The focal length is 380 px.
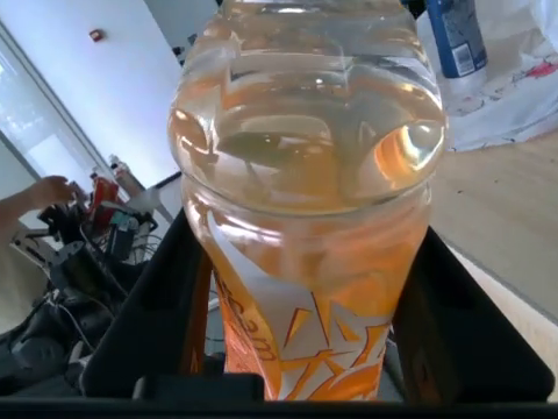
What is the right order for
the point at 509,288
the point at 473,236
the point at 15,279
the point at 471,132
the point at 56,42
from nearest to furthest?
the point at 509,288 → the point at 473,236 → the point at 471,132 → the point at 15,279 → the point at 56,42

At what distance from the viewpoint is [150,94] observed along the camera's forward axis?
12.022ft

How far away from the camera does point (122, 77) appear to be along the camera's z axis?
3.562m

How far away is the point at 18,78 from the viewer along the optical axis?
3228 mm

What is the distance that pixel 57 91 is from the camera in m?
3.459

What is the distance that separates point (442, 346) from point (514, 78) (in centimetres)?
57.1

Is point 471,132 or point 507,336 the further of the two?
point 471,132

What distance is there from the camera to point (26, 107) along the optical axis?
3.304m

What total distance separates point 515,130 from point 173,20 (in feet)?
12.812

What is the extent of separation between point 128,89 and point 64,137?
29.80 inches

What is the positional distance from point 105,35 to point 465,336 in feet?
13.216

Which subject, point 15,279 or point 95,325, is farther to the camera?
point 15,279

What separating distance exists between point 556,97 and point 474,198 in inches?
5.51

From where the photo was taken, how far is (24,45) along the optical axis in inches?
128.46

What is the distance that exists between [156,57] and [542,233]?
382.1cm

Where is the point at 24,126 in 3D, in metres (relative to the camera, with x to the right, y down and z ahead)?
(-2.279, -0.744, 3.324)

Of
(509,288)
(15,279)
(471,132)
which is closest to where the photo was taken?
(509,288)

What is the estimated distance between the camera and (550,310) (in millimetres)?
257

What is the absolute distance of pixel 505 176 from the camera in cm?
37.6

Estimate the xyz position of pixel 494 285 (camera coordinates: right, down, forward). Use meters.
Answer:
(0.162, 0.058, 0.292)

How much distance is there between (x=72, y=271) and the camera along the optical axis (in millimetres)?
459

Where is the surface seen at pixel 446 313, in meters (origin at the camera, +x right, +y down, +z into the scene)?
(0.035, 0.022, 0.080)
